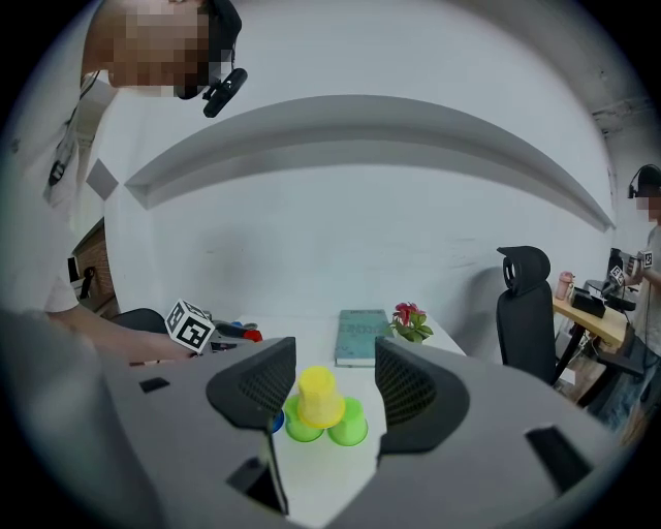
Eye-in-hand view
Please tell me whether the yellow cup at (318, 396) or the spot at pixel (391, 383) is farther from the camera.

Of the yellow cup at (318, 396) and the spot at pixel (391, 383), the more distant from the viewpoint is the yellow cup at (318, 396).

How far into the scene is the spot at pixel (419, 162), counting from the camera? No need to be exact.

By my estimate, the spot at pixel (419, 162) is 47 centimetres from the camera.

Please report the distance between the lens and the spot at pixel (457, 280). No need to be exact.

The spot at pixel (457, 280) has a depth from the camera of 55 centimetres.

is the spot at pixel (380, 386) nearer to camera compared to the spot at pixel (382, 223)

Yes.

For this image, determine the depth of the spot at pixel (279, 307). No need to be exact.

The estimated depth of the spot at pixel (279, 307) from the camera is 61 centimetres.

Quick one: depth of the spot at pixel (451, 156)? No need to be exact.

The z-distance from the camera to the spot at pixel (451, 156) is 45 centimetres.

